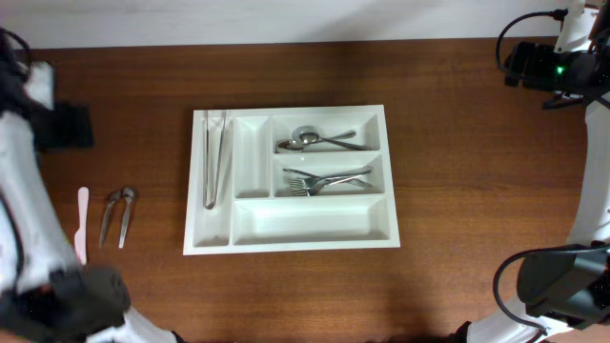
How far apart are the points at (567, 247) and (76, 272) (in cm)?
48.6
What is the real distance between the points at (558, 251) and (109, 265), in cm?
49.5
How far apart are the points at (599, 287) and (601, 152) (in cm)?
14.7
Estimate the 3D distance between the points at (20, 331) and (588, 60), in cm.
67.8
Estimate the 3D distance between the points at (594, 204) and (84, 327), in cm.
55.9
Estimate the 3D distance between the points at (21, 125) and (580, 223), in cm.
60.1
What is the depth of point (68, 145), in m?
0.62
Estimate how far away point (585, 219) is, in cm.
46.0
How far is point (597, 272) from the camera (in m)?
0.42
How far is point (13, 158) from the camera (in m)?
0.43
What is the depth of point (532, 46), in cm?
66.1
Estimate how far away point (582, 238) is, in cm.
44.7
